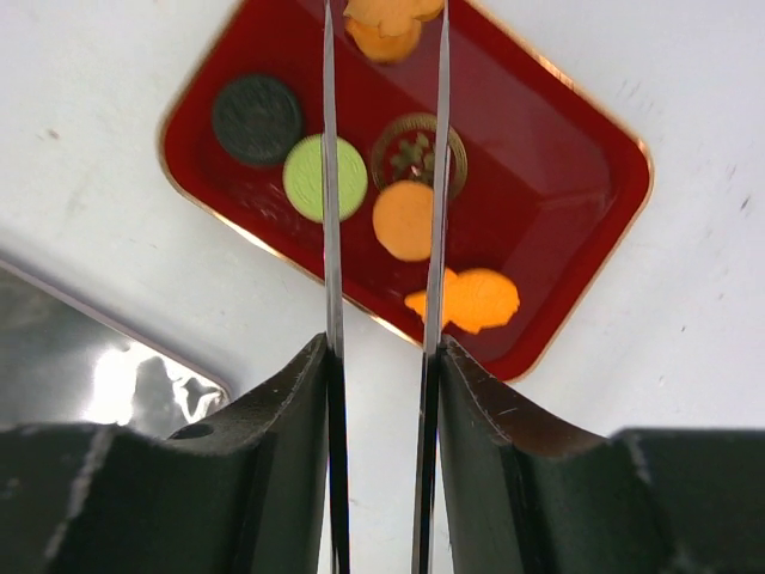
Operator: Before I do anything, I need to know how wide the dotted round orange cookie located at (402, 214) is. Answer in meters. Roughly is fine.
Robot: 0.03 m
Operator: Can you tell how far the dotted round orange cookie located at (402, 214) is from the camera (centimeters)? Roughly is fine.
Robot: 26 cm
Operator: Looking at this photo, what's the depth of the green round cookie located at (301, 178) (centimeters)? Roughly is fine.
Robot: 25 cm
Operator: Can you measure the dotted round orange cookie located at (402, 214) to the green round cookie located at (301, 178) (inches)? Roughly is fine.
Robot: 2 in
